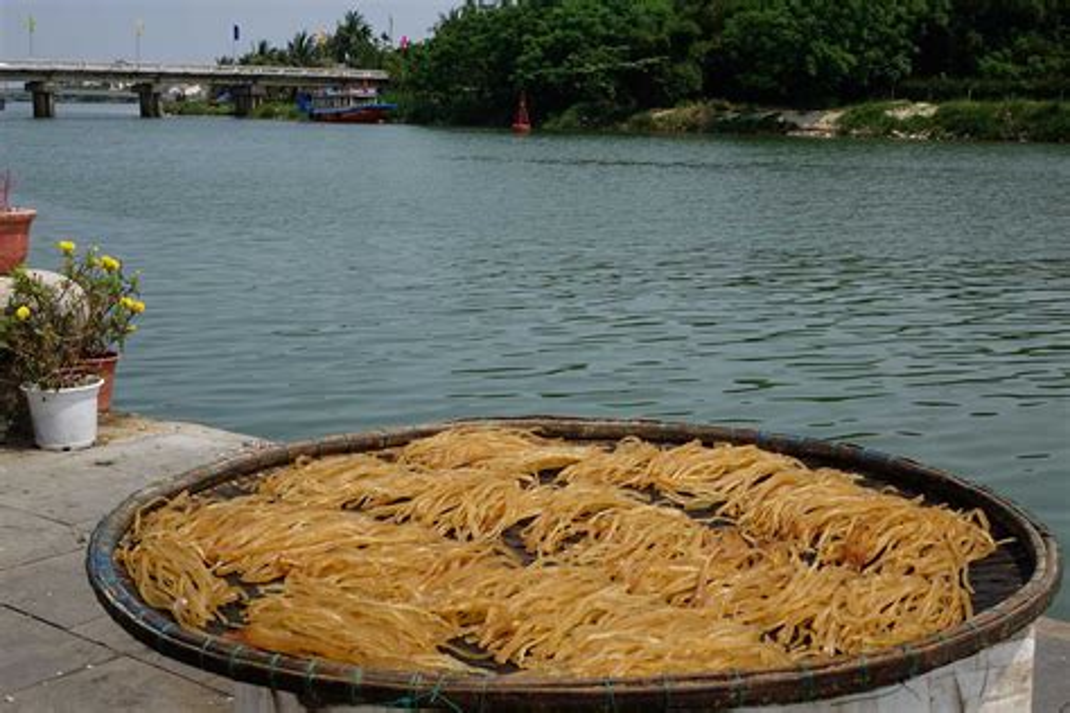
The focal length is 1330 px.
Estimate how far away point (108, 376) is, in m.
8.305
